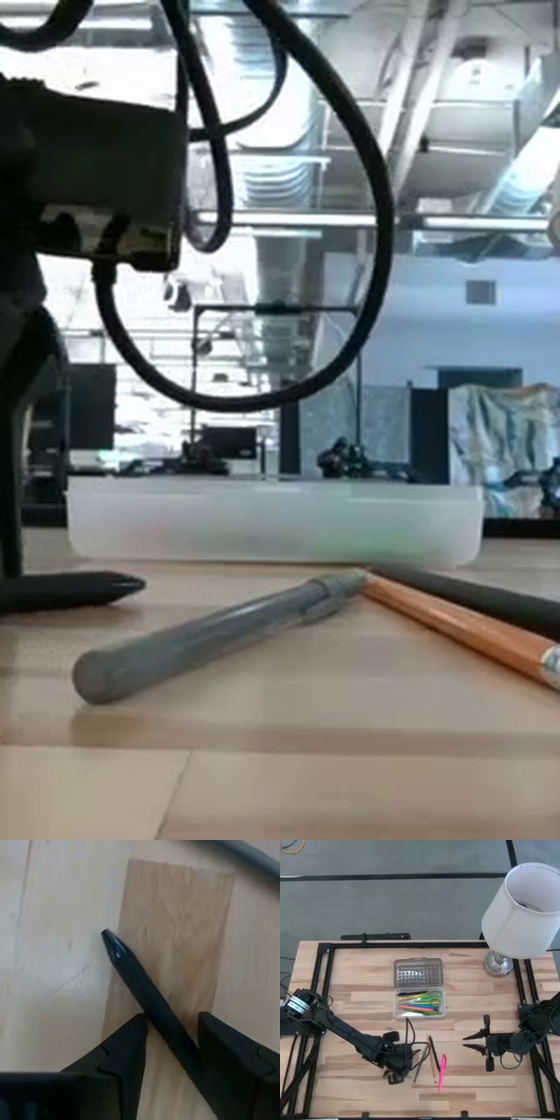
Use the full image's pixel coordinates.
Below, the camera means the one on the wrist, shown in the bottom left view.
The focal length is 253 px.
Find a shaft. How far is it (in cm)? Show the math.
Position in the image: (168, 1030)
Edge pixels: (103, 930), (203, 1077)
Apparent span = √((203 − 103)² + (1077 − 930)²) = 178 px
Real span ≈ 6.6 cm
Distance = focal length × real span / apparent span = 253 × 6.6 / 178 = 9.4 cm
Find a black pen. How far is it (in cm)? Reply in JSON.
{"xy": [140, 988], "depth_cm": 9.0}
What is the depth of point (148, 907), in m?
0.09
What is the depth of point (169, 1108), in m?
0.10
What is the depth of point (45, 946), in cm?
9.4
